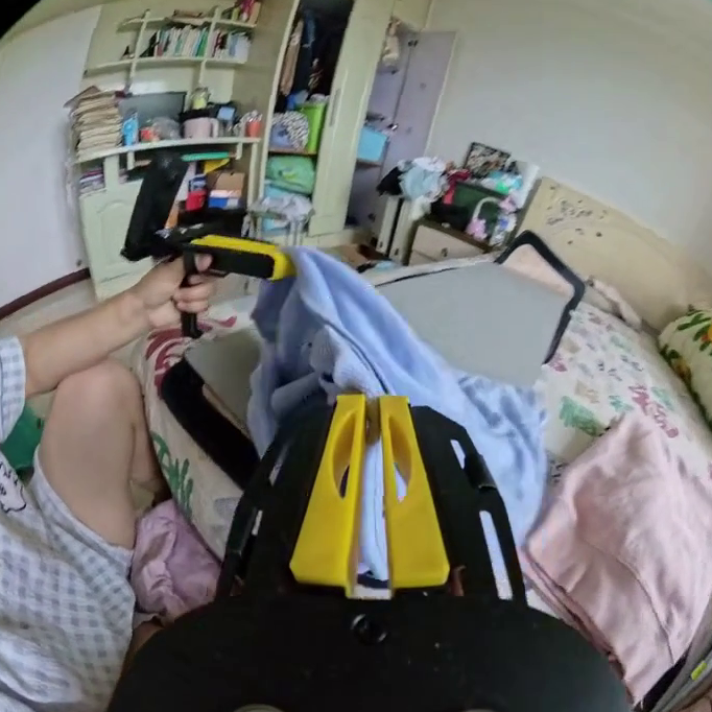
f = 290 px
[request] Locate the grey folding board and estimate the distance from the camera (metres).
[reply] x=469, y=312, 0.75 m
[request] Check: pixel x=351, y=252 nearer than 1 m to camera? (Y/N)
[reply] N
[request] Checking: how far is pixel x=326, y=212 from pixel x=387, y=150 (metres)?
[reply] 0.89 m
